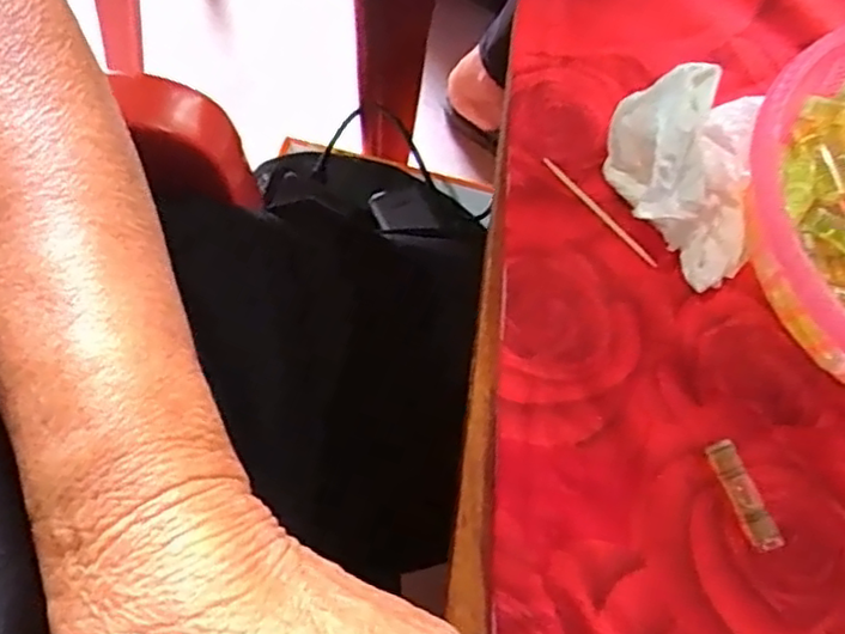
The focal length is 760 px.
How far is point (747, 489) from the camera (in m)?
0.271
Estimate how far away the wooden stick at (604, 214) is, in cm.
31.1
